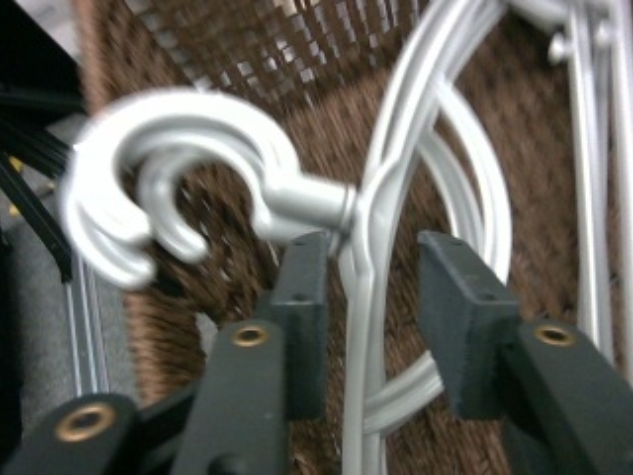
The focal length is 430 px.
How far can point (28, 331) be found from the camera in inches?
46.11

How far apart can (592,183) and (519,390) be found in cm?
16.9

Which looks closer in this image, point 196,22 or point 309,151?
point 196,22

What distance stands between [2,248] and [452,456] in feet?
4.423

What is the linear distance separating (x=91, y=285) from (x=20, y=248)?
0.981ft

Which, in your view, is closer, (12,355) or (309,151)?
(309,151)

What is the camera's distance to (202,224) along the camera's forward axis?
17.8cm

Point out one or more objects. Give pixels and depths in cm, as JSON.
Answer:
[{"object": "hook", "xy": [208, 129], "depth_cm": 14.5}]

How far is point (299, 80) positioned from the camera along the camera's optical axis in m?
0.256

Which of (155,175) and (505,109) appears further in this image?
(505,109)

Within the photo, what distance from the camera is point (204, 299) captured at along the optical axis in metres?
0.160

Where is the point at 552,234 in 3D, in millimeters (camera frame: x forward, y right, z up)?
(197, 112, 1)

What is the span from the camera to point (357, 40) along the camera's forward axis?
0.806ft

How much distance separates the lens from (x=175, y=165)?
151 millimetres

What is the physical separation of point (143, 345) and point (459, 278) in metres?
0.091

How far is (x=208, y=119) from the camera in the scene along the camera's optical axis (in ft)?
0.467

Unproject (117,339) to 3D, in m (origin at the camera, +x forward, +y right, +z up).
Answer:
(1.090, -0.494, -0.254)

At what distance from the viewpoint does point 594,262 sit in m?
0.183
